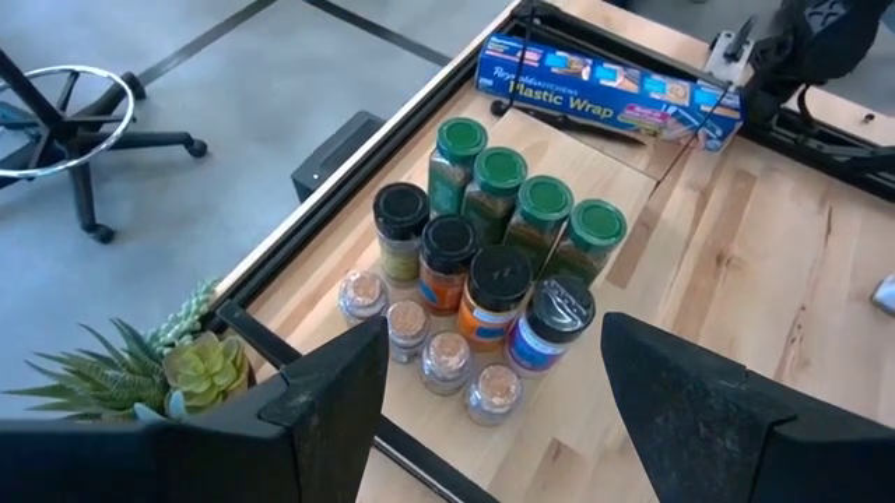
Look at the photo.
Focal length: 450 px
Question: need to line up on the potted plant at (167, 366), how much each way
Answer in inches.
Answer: Left 9.0 inches / down 5.6 inches.

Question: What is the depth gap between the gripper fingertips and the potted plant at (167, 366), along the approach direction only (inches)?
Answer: 7.7 inches.

